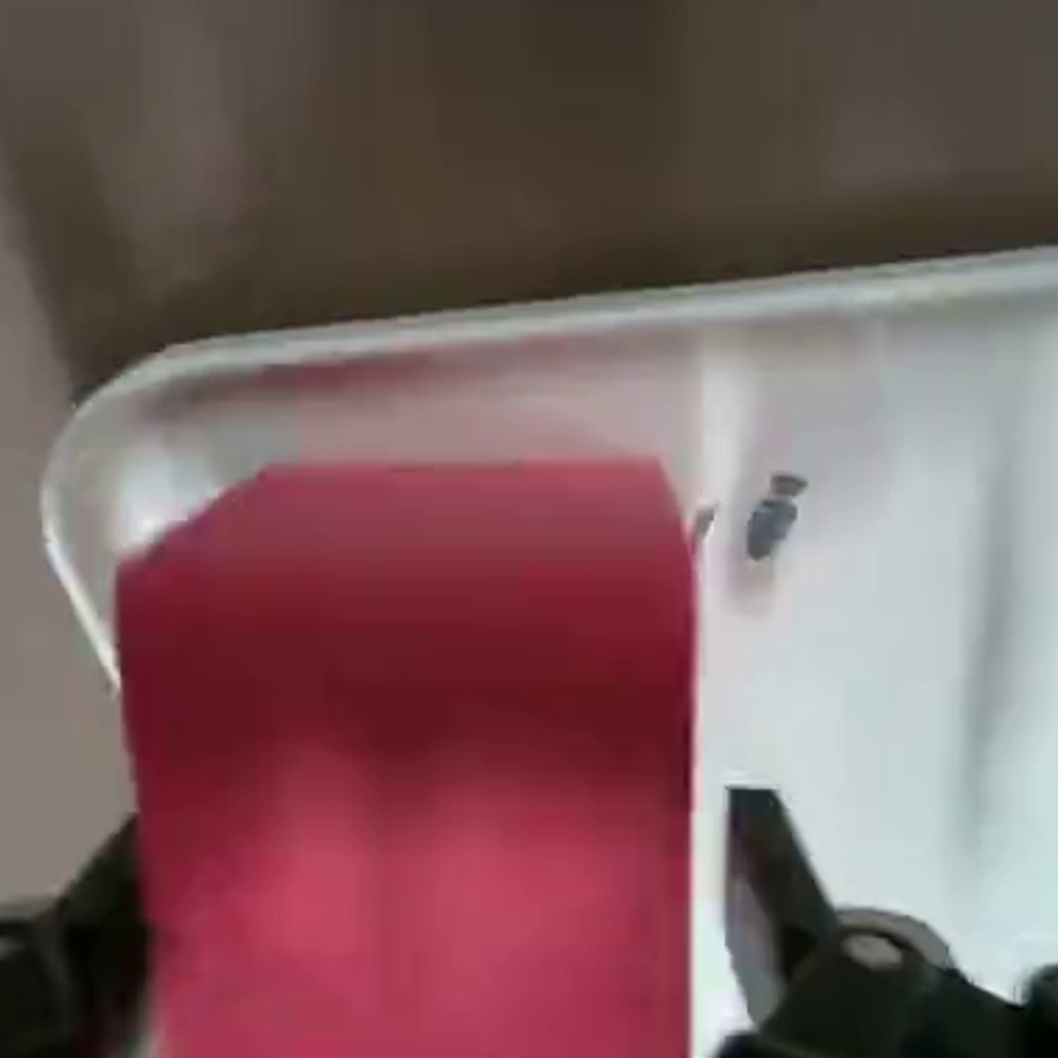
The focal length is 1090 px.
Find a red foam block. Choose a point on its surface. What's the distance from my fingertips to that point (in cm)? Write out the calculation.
Where the fingertips would meet: pixel (470, 821), depth: about 15.6 cm
Red foam block: pixel (412, 751), depth: about 11.0 cm
Forward = object depth - fingertip depth = 11.0 - 15.6 = -4.6 cm
Right of the fingertips: about -0.3 cm
Down from the fingertips: about -2.2 cm
Straight-line distance = sqrt(forward^2 + right^2 + down^2) = sqrt((-4.6)^2 + (-0.3)^2 + (-2.2)^2) = 5.1 cm
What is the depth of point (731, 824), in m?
0.138
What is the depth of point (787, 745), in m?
0.194
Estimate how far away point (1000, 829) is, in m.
0.206
